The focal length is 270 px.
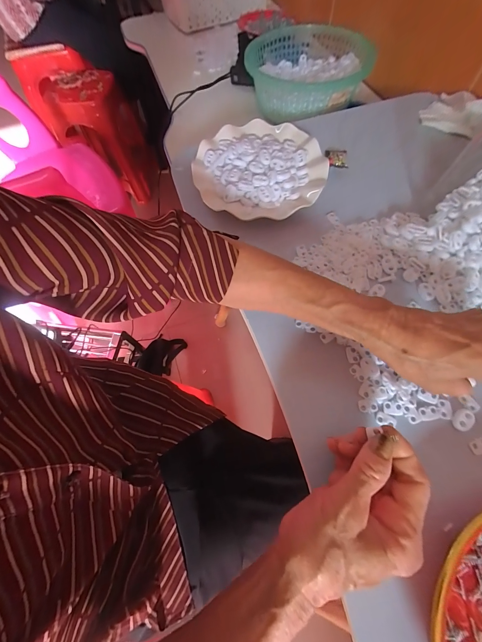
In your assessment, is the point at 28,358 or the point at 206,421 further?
the point at 206,421

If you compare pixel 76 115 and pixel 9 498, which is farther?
pixel 76 115

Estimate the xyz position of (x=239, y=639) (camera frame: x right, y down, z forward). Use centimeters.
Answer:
(-0.1, 20.6, 17.2)

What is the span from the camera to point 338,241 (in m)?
0.334

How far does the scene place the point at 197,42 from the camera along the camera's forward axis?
0.719 meters

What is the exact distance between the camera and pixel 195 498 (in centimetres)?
34.5

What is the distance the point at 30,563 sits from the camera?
0.652 ft

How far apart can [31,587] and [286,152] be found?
20.33 inches

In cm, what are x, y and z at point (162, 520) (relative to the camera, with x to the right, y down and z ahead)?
(-9.7, 24.6, 32.8)

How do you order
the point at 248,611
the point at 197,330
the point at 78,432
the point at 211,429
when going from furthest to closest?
1. the point at 197,330
2. the point at 211,429
3. the point at 78,432
4. the point at 248,611

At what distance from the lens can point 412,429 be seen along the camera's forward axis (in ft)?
0.825

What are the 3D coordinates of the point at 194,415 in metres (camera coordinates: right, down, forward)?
(-0.071, 0.145, 0.409)

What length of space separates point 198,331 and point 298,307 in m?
0.873

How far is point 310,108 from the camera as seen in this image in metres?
0.487

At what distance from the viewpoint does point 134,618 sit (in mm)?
284

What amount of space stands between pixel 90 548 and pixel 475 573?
0.332 m

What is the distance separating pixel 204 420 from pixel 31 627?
0.810 ft

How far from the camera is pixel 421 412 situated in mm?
256

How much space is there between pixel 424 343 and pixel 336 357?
8.9 centimetres

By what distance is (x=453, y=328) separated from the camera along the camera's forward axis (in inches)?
8.44

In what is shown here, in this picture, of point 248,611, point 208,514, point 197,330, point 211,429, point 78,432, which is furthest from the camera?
point 197,330

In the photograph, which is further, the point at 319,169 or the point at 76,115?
the point at 76,115

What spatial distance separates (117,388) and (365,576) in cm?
32.7
